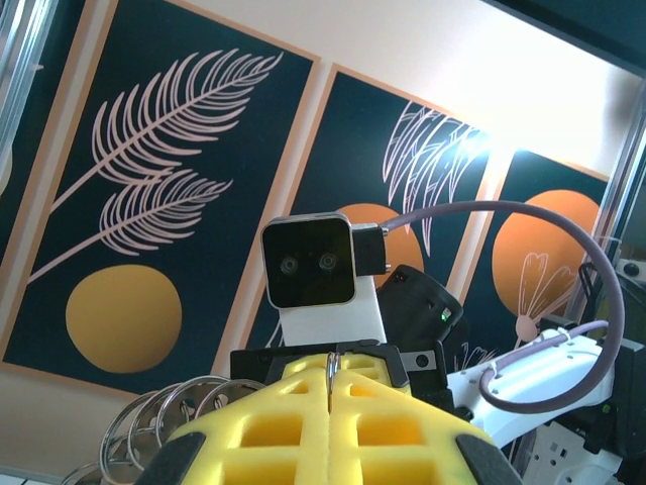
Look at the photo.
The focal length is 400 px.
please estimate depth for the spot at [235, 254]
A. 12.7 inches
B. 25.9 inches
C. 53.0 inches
B.
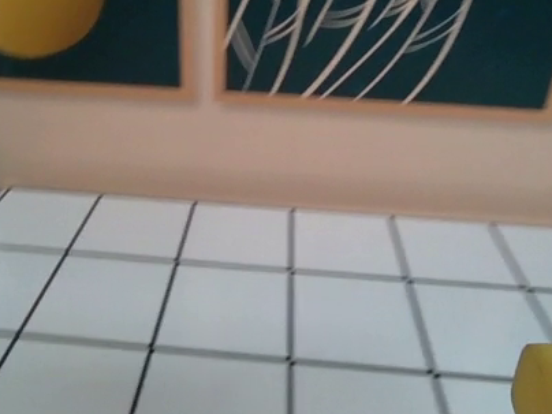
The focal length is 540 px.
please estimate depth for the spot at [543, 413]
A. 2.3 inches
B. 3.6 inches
B.
